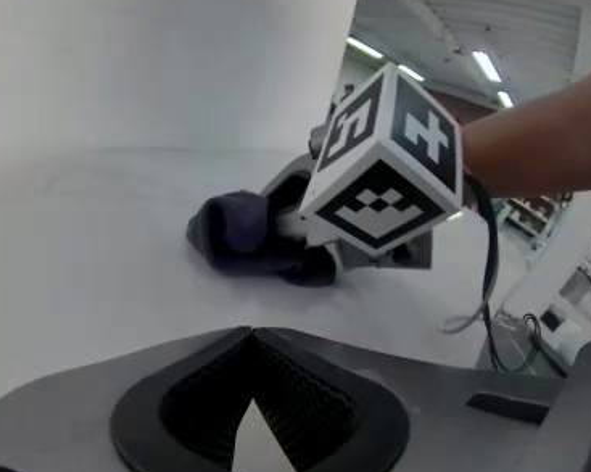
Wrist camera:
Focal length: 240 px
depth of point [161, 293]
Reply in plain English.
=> From the lens, point [161, 293] is about 17.6 cm away.
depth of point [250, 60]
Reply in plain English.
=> From the lens, point [250, 60] is about 40.2 cm away.
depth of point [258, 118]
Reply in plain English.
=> From the lens, point [258, 118] is about 49.1 cm away.
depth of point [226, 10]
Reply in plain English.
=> From the lens, point [226, 10] is about 31.7 cm away.
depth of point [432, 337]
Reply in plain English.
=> From the lens, point [432, 337] is about 23.7 cm away.
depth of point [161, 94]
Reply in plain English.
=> From the lens, point [161, 94] is about 34.4 cm away.
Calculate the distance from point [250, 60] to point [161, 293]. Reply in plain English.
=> Taking depth into account, point [250, 60] and point [161, 293] are 45.7 cm apart.
